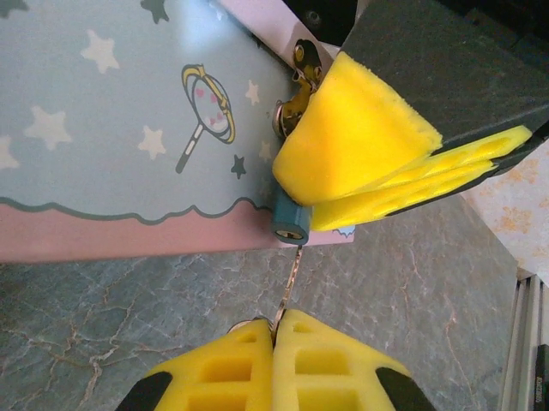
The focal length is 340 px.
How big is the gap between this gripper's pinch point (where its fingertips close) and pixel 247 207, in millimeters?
35

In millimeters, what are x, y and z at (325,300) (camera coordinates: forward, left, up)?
(277, -45, -77)

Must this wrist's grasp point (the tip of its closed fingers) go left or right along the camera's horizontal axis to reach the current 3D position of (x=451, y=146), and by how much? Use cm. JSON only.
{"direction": "right", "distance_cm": 4.2}

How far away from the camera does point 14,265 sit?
0.546 ft

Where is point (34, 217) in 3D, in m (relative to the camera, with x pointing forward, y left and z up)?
(0.051, 0.036, -0.002)

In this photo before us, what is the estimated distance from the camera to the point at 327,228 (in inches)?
4.23

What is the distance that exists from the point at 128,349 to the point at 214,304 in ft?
0.191

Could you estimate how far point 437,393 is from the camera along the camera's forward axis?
29.1 cm

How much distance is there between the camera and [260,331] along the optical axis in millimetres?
82

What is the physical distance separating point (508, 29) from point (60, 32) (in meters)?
0.107

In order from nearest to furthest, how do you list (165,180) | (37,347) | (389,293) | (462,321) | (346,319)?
(165,180)
(37,347)
(346,319)
(389,293)
(462,321)

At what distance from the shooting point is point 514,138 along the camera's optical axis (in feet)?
0.289

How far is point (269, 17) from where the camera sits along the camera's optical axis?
0.091m

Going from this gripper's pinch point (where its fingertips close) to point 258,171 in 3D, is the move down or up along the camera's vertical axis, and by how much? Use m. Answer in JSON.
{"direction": "up", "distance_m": 0.045}

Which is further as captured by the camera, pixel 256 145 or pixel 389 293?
pixel 389 293

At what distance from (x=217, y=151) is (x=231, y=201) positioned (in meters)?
0.014

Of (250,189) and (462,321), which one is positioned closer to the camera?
(250,189)

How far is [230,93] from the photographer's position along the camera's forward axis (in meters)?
0.085

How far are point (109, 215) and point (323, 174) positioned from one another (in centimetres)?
5.0

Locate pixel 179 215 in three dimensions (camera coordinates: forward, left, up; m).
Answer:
(0.074, 0.020, -0.002)

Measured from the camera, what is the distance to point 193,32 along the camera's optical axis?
0.242 ft

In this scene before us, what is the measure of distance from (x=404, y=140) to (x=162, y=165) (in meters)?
0.055

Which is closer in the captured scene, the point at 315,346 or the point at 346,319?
the point at 315,346

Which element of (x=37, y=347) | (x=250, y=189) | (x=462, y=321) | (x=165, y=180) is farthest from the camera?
(x=462, y=321)

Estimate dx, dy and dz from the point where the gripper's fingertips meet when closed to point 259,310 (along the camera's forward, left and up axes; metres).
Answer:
(0.141, 0.009, -0.038)

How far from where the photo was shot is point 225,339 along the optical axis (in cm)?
7.9

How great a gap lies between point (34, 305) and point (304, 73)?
164 millimetres
